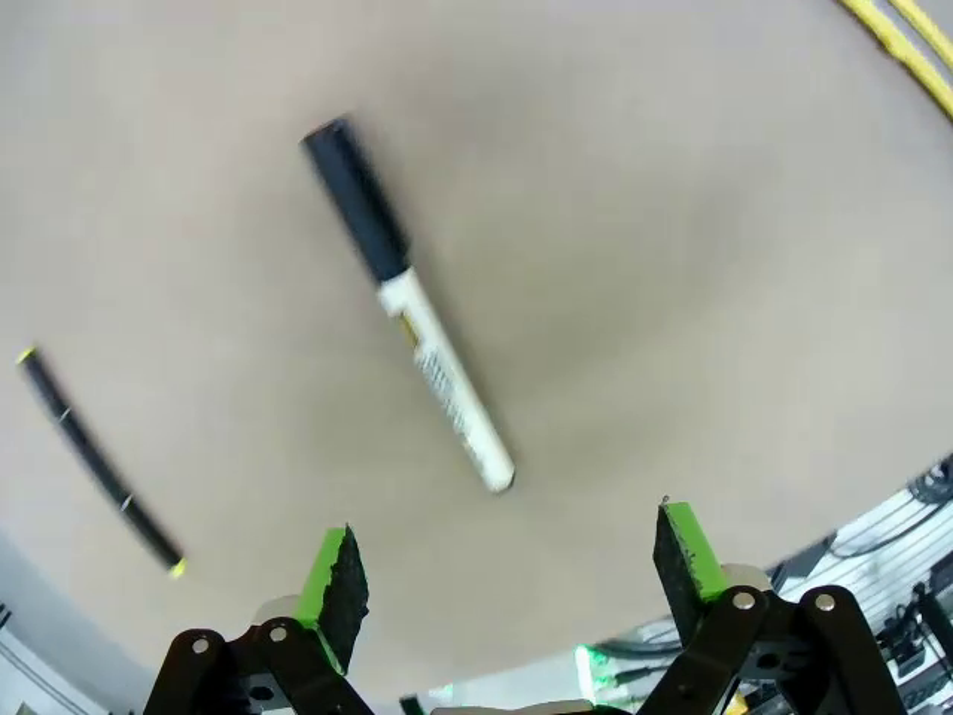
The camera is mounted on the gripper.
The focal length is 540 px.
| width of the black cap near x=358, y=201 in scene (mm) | 14 |
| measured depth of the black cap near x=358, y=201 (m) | 0.15 |
